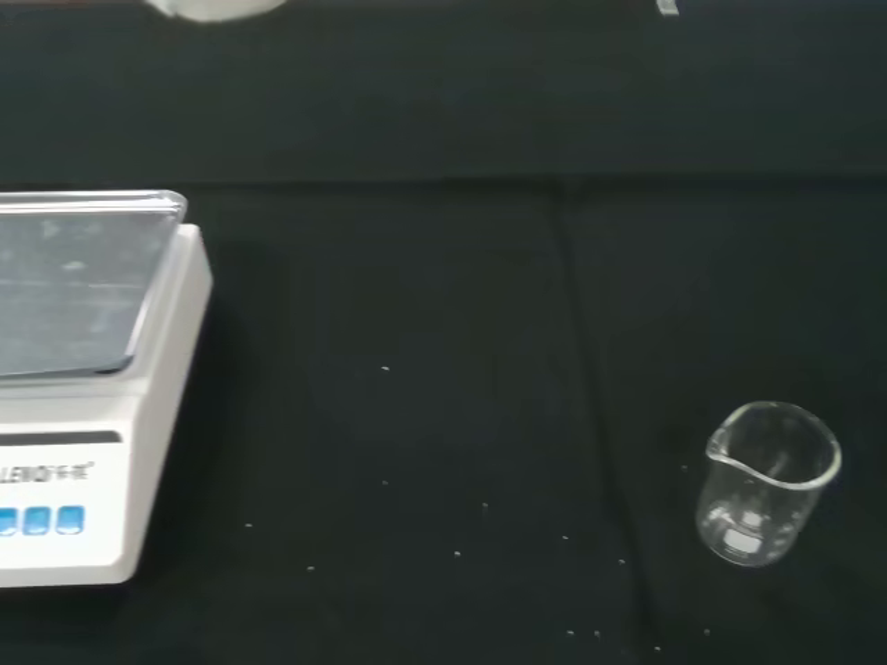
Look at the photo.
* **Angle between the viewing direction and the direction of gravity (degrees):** 44
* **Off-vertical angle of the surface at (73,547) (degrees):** 64
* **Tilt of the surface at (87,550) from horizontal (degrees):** 26
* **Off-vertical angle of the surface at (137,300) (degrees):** 86
